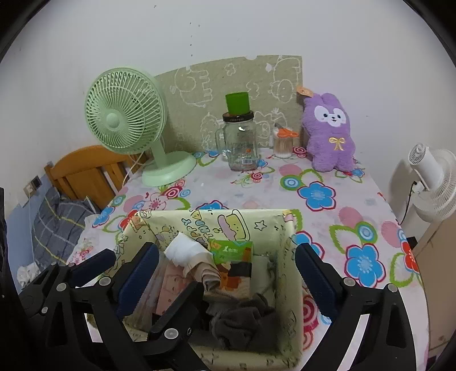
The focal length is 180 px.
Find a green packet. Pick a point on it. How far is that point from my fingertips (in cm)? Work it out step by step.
Where the fingertips would meet: pixel (228, 243), depth: about 12.9 cm
Green packet: pixel (225, 251), depth: about 18.2 cm
Ahead = object depth - fingertip depth = 18.2 - 12.9 = 5.3 cm
Right of the fingertips: about -0.2 cm
Down from the fingertips: about 2.4 cm
Total distance = sqrt(ahead^2 + right^2 + down^2) = sqrt(5.3^2 + (-0.2)^2 + 2.4^2) = 5.8 cm
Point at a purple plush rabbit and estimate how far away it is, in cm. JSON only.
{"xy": [325, 120], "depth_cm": 34.6}
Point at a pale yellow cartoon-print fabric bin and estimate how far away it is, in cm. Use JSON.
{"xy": [263, 227], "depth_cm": 18.9}
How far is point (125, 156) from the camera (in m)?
0.573
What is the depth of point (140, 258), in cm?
8.8
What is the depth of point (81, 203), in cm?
72.8
